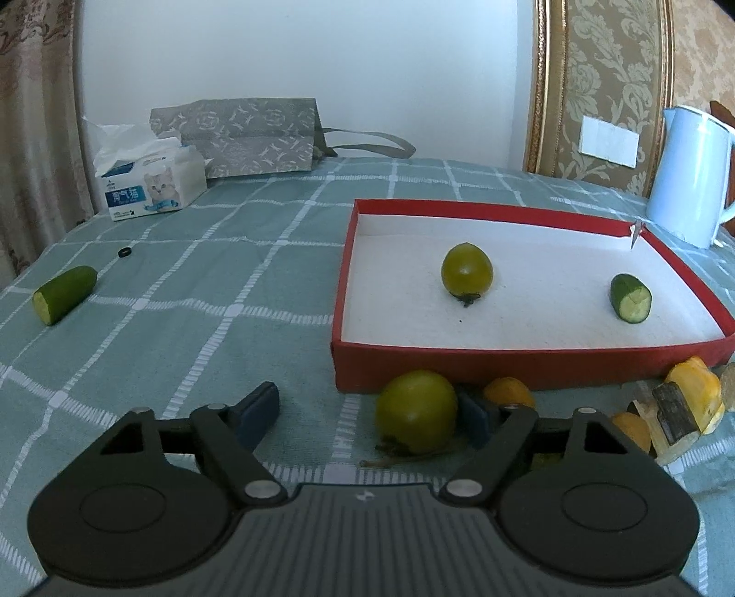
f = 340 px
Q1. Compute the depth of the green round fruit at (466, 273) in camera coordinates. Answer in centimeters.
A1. 21.2 cm

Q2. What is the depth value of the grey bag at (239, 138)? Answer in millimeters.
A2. 461 mm

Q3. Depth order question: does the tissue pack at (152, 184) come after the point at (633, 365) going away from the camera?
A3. Yes

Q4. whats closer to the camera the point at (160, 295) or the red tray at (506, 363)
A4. The red tray at (506, 363)

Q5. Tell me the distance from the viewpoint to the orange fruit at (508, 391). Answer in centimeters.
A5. 13.9 cm

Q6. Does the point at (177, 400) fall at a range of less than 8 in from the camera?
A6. Yes

